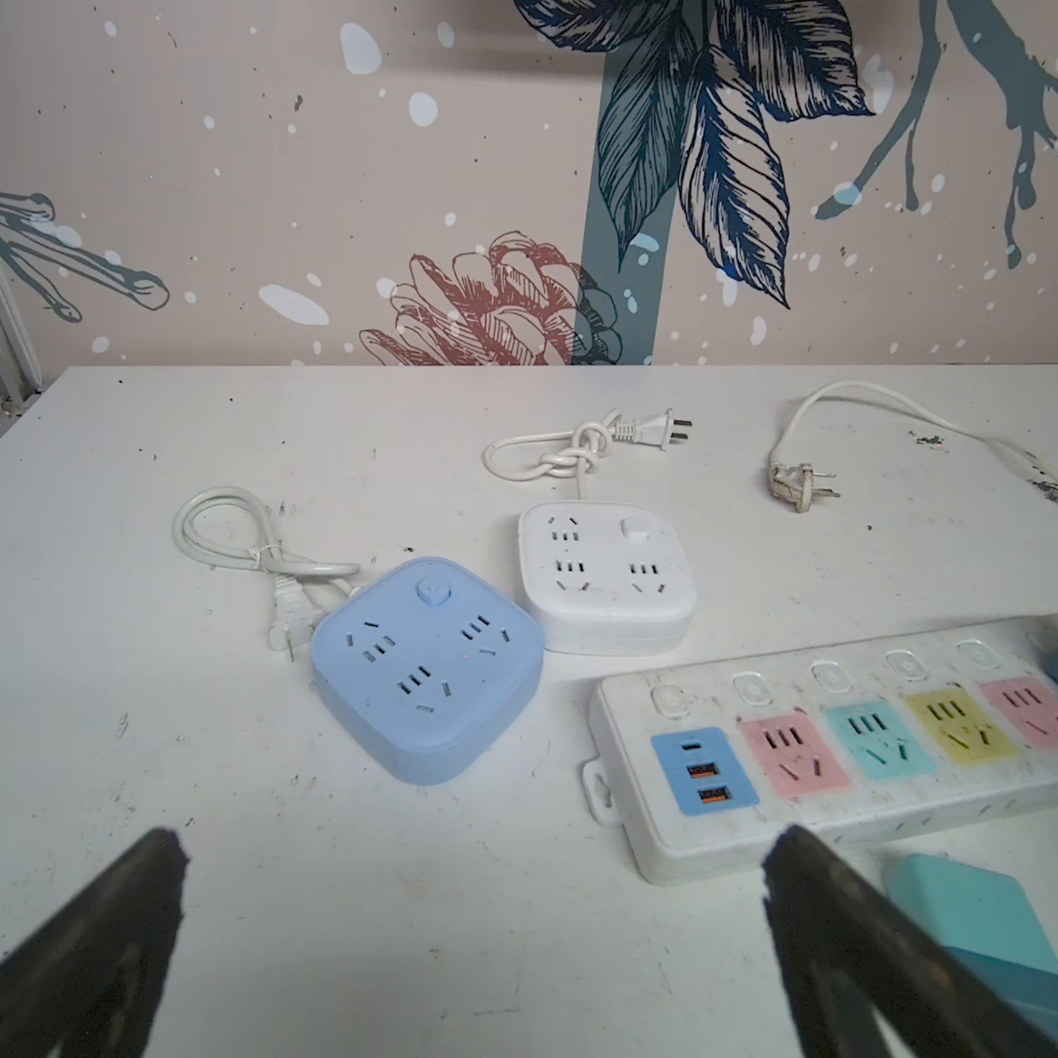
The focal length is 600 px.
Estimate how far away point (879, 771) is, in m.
0.250
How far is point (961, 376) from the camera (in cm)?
61.2
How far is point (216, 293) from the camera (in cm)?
56.0
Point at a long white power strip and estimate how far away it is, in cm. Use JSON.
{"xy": [877, 740], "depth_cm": 26.1}
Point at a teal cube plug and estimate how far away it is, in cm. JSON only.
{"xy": [972, 909], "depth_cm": 21.5}
